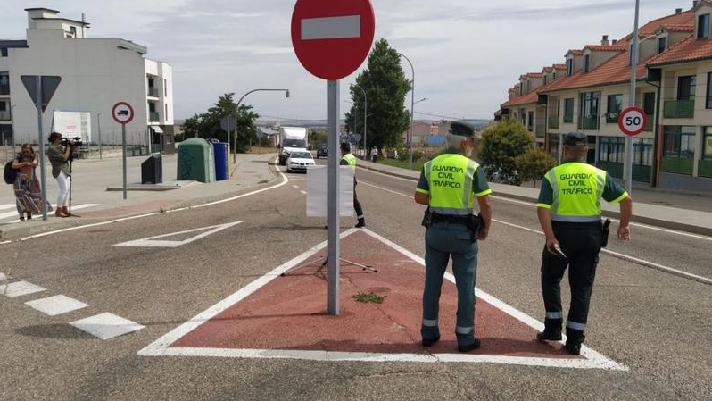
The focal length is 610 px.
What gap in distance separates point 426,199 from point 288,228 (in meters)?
6.89

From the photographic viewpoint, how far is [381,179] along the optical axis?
3497 centimetres

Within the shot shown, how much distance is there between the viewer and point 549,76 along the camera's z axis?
52.0 metres

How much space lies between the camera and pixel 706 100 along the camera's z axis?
28420 mm

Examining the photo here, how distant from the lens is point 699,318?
5.85 metres

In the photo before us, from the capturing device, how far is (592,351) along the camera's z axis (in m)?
4.73

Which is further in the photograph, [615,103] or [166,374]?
[615,103]

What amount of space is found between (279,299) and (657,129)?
3193cm

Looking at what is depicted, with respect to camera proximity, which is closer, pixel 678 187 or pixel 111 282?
pixel 111 282

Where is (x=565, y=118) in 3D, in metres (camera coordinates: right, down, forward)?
(15.60, -6.12, 44.96)

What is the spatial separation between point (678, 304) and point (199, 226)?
8.32 metres

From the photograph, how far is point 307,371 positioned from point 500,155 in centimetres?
3336

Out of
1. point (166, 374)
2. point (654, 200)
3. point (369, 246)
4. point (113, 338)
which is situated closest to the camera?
point (166, 374)

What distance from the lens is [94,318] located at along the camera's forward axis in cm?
557

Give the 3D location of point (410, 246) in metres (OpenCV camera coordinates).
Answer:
(0.86, 0.73, 9.54)

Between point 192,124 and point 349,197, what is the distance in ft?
226

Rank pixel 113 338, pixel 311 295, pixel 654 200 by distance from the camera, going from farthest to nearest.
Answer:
pixel 654 200 > pixel 311 295 > pixel 113 338

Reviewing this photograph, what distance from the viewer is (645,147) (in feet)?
114

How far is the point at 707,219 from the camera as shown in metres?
14.8

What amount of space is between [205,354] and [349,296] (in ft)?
6.20

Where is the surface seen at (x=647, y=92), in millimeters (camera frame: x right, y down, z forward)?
(16979, -6292, 35057)

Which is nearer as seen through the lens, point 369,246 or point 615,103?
point 369,246

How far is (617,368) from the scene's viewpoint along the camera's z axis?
437 cm
